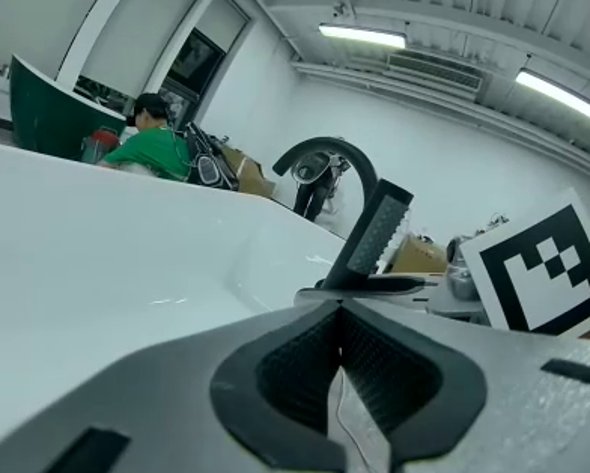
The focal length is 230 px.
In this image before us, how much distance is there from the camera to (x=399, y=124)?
3009mm

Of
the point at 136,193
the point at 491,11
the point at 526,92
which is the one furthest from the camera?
the point at 526,92

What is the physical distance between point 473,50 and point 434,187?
193.6 cm

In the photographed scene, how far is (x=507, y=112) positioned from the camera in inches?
83.39

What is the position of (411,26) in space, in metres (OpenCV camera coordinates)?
(1.292, -2.411, 1.700)

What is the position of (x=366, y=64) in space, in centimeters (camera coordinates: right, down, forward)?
(107.0, -271.7, 281.6)

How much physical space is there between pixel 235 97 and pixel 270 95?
0.747 m

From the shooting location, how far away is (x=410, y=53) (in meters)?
2.116

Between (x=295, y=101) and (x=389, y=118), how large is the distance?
1.848 m

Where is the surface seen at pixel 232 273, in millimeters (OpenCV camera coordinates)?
(-310, 186, 1156)

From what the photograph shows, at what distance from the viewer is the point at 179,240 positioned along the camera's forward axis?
861 millimetres

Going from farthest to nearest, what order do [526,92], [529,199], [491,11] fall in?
[529,199]
[526,92]
[491,11]

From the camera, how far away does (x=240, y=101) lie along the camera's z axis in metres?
3.198

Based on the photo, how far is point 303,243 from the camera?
1.131m

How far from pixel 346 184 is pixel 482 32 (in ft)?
8.905

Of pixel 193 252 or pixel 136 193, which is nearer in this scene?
pixel 136 193

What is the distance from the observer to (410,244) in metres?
2.429

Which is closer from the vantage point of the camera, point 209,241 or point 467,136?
point 209,241

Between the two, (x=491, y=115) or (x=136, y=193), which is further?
(x=491, y=115)

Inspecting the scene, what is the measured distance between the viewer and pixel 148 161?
1.078m

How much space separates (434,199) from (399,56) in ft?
6.888

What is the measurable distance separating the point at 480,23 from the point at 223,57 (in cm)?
339.6

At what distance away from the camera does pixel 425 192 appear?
2938 millimetres
